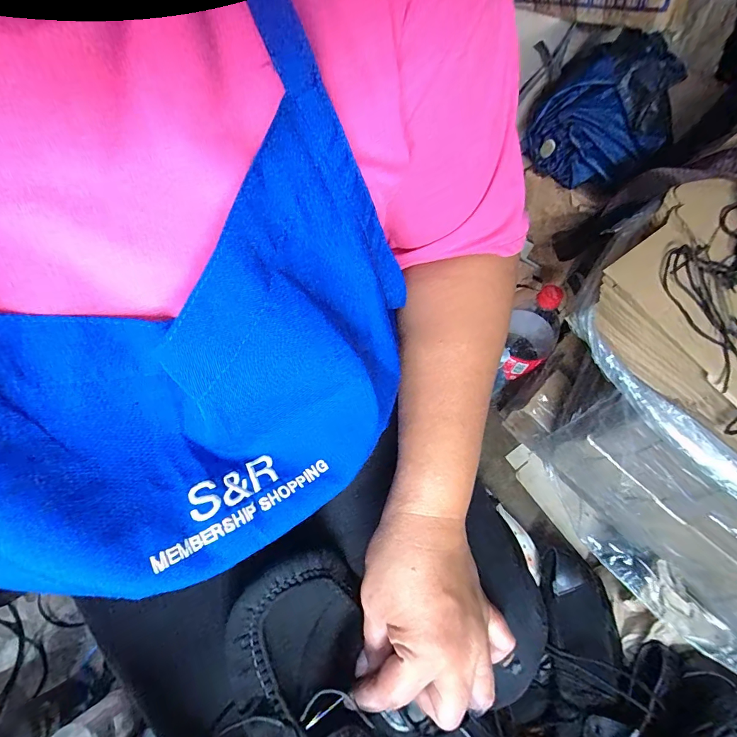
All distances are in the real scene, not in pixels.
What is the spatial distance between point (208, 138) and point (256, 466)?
0.14 meters

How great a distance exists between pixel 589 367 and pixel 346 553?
16.21 inches

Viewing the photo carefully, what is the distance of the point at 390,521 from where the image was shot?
248 millimetres

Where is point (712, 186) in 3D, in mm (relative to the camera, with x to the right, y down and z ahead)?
(328, -173, 378)

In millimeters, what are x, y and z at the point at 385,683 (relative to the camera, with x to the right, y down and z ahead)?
(10, 177, 222)

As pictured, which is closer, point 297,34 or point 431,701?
point 297,34

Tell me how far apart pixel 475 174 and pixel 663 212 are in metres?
0.27

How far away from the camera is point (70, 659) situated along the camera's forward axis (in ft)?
2.04

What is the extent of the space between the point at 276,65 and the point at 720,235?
1.365 feet

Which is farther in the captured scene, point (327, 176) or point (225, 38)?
point (327, 176)

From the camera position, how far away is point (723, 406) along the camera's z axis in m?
0.33

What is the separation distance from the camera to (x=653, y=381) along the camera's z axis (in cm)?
35.6

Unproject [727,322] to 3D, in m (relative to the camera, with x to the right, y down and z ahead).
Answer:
(0.301, -0.039, 0.334)

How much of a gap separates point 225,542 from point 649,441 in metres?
0.39

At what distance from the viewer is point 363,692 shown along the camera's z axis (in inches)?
9.16

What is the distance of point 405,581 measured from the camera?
227mm

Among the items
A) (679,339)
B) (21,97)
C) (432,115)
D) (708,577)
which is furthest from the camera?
(708,577)

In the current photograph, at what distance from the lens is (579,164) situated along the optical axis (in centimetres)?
47.0

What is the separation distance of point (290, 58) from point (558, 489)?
2.414ft

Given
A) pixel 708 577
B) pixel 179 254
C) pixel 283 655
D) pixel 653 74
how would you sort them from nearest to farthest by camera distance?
pixel 179 254 < pixel 283 655 < pixel 653 74 < pixel 708 577

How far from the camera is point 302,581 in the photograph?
261 mm

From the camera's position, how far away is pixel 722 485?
33.3cm

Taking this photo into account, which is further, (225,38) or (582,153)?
(582,153)
